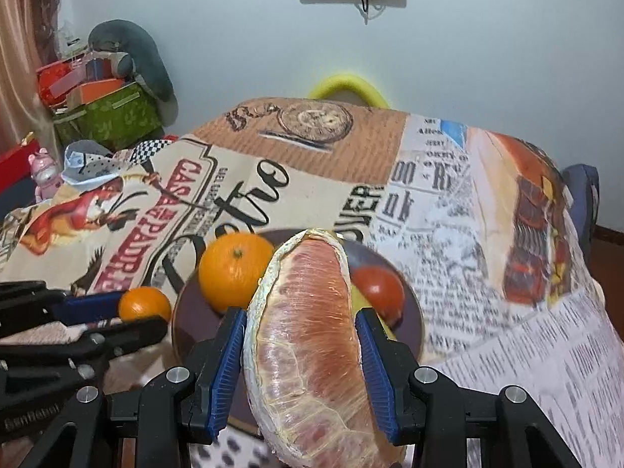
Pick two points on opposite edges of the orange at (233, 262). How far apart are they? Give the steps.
True size ≈ 6.3 cm
Edge pixels: (212, 307), (248, 233)
Size in pixels = √((248 - 212)² + (307 - 233)²) = 82 px
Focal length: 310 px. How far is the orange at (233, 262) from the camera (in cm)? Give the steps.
Depth = focal length · true size / size in pixels = 310 · 6.3 / 82 = 23.8 cm
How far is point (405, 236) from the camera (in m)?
0.325
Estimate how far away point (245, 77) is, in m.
1.236
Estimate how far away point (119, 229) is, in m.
0.320
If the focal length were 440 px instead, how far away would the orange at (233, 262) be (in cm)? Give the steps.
Depth = focal length · true size / size in pixels = 440 · 6.3 / 82 = 33.8 cm
